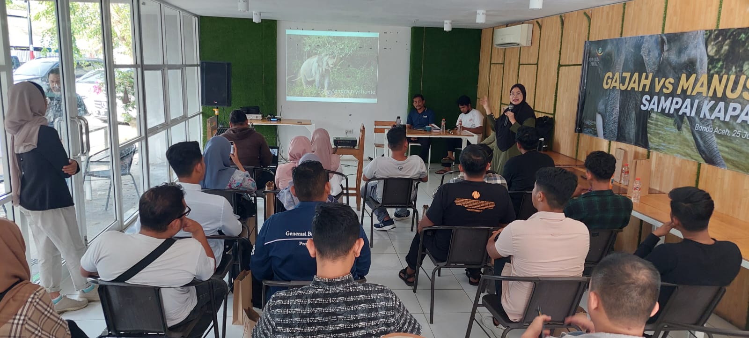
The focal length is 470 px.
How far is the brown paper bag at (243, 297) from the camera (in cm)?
223.2
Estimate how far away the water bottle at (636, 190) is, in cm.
367.0
